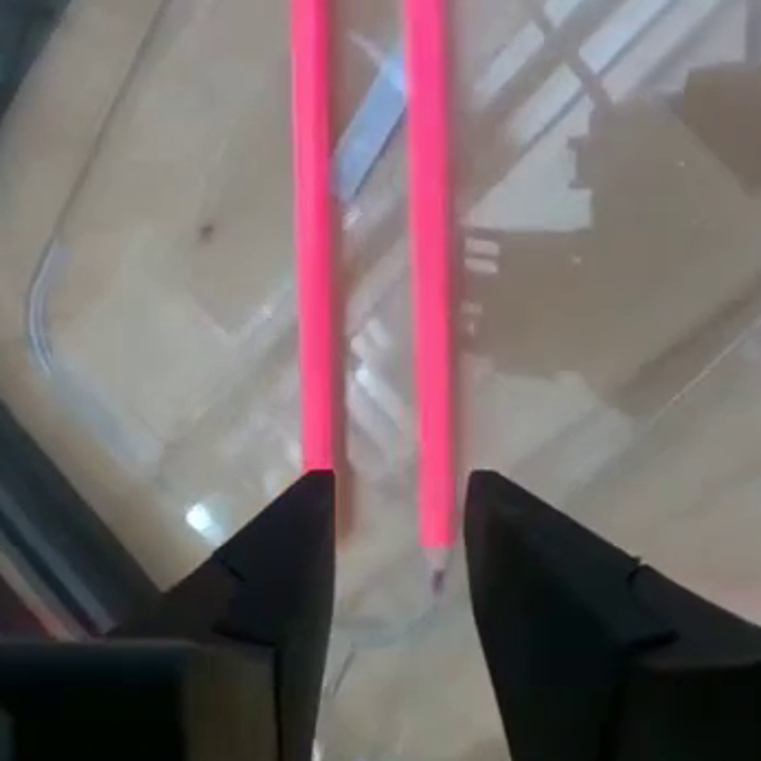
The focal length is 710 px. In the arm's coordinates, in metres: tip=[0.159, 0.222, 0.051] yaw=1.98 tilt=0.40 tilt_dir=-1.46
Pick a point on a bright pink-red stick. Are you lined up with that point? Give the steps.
Bright pink-red stick: pixel (437, 446)
Going straight down, the gripper lands at: (488, 405)
Gap right in the picture ≈ -0.011 m
Gap up in the picture ≈ -0.011 m
Picture right, in the arm's axes = (cos(yaw), sin(yaw)) = (cos(1.98), sin(1.98)) = (-0.398, 0.917)
Picture up, in the arm's axes = (-sin(yaw), cos(yaw)) = (-0.917, -0.398)
Move = gap right × picture right + gap up × picture up = -0.011 × (-0.398, 0.917) + (-0.011) × (-0.917, -0.398) = (0.014, -0.006) m
Goal = tip + move = (0.159, 0.222) + (0.014, -0.006) = (0.173, 0.216) m
Distance to move = √(0.014² + (-0.006)²) = 0.015 m
Lined up (within 0.02 m)? 0.015 < 0.02, so yes
